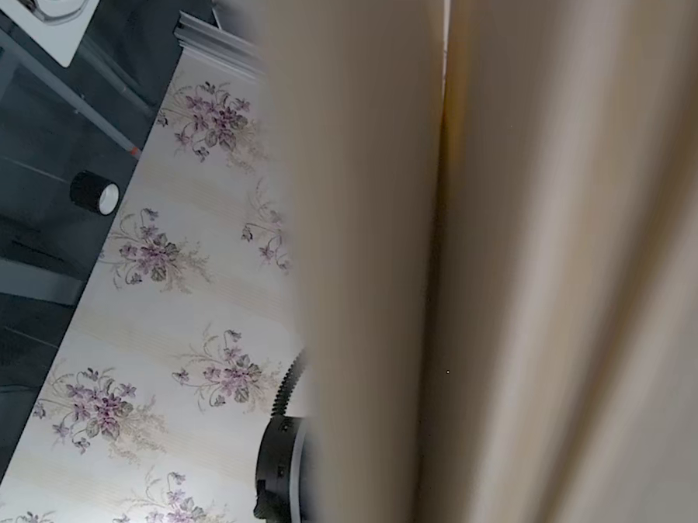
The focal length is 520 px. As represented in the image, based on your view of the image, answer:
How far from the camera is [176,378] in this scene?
0.831 meters

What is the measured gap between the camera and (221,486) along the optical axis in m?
0.805

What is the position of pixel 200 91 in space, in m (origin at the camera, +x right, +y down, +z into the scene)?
(-0.220, -0.241, 0.888)

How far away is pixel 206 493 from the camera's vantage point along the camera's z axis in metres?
0.803

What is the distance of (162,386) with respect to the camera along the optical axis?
0.829m

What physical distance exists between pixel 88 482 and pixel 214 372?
0.760ft

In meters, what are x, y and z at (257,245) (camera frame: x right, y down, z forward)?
(-0.135, -0.019, 0.859)

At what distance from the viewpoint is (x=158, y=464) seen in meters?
0.811

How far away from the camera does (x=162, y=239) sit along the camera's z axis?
862mm

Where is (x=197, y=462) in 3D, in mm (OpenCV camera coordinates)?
(-224, 290, 811)

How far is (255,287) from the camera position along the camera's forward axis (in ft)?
2.790

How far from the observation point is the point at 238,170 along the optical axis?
87.3 cm

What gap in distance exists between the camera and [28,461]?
810 millimetres
